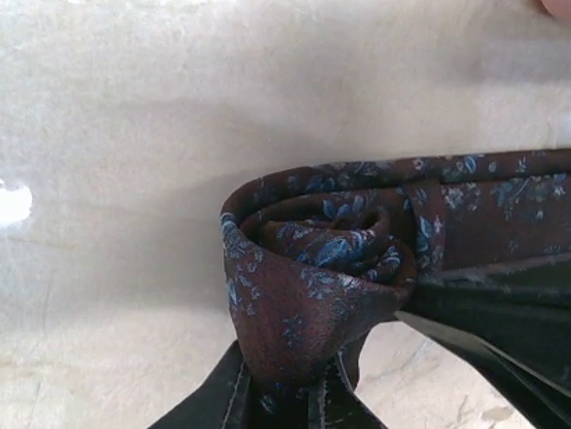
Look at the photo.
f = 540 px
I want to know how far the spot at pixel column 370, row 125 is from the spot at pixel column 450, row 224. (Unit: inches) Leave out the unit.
1.7
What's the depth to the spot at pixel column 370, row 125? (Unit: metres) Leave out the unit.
0.186
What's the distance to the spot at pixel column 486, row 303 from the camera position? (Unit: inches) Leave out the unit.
5.3
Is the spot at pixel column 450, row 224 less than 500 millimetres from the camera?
Yes.
